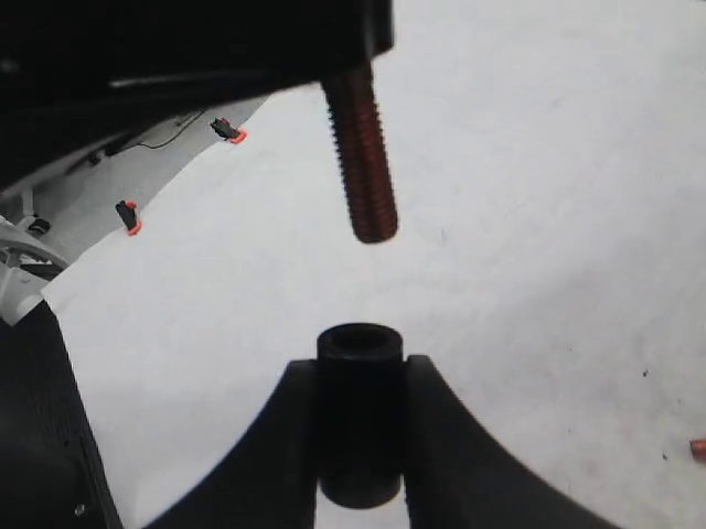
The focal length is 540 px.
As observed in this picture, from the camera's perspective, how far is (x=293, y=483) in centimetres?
7.9

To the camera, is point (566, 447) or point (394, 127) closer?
point (566, 447)

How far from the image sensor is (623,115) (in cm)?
38.3

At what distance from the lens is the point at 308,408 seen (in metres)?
0.098

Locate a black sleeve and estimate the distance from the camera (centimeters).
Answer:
(359, 431), 10.4 centimeters

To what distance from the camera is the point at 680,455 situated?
0.258m

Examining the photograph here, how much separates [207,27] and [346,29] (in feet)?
0.074

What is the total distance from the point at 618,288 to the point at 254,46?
0.951 feet

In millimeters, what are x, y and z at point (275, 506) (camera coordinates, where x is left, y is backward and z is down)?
(11, -70, 34)

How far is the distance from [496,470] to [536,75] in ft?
1.375

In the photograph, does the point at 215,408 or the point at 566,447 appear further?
the point at 215,408

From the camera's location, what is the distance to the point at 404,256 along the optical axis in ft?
1.274

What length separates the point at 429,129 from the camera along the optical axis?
45.3 centimetres

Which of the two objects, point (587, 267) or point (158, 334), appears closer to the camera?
point (587, 267)

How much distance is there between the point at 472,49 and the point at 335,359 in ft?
1.476

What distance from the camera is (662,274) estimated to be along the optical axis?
1.015 ft

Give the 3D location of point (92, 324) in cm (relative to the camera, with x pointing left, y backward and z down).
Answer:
(23.7, -48.7, 7.5)

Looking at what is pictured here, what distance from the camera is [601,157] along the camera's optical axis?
371 millimetres
